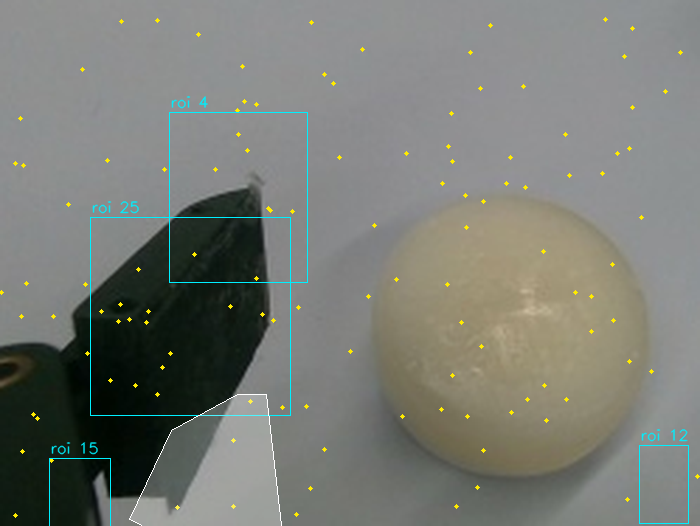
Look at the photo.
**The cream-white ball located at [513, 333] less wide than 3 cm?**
nope

